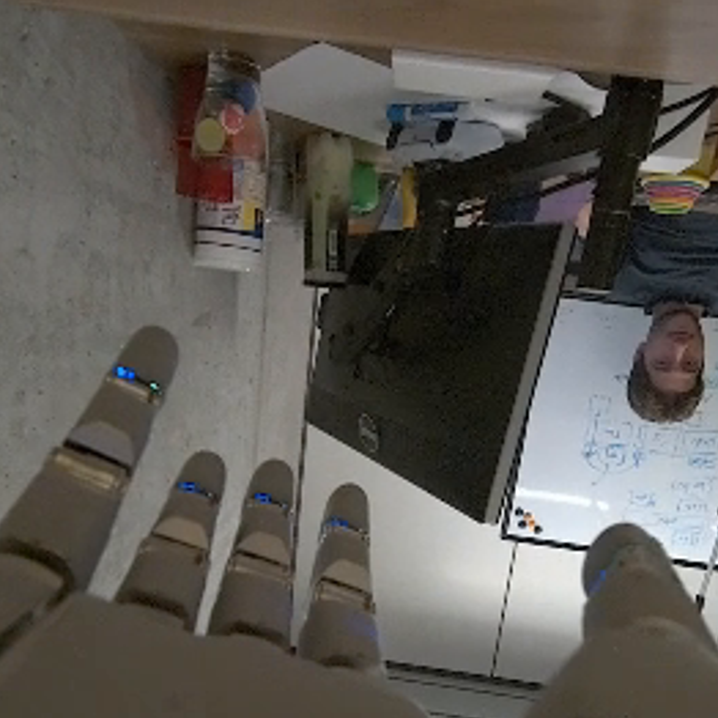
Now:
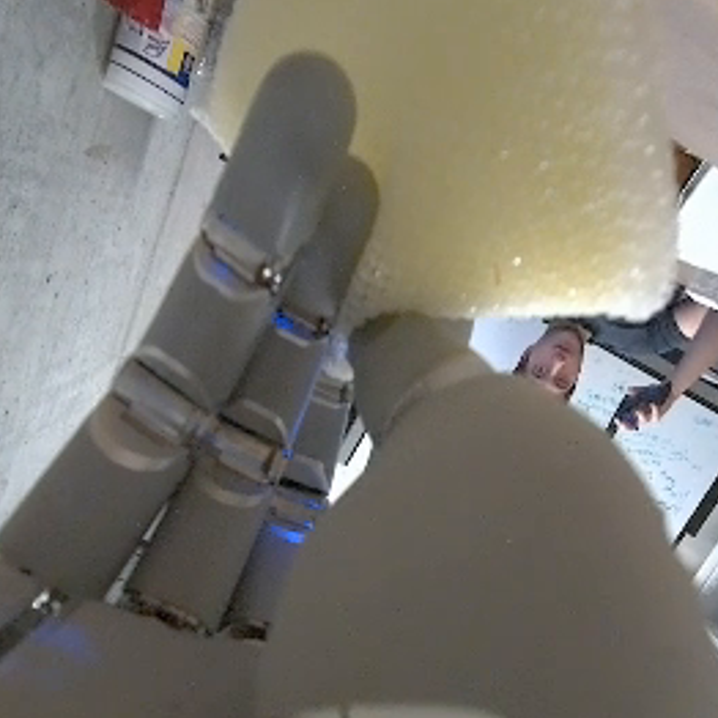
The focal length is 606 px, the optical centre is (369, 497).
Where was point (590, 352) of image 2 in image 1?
[708, 325]
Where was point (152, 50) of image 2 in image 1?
[228, 219]
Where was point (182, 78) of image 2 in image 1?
[256, 231]
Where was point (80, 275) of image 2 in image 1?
[209, 429]
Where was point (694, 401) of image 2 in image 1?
out of view
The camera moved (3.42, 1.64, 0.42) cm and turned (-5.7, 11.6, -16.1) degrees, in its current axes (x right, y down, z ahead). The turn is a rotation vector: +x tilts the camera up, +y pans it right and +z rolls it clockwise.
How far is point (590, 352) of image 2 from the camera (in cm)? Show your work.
In image 1: (708, 325)
Lens distortion: small, but non-square pixels can throw off triangulation
Estimated depth ≈ 208.2 cm
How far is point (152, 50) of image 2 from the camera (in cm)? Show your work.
In image 1: (228, 219)
Lens distortion: small, but non-square pixels can throw off triangulation
Estimated depth ≈ 83.8 cm
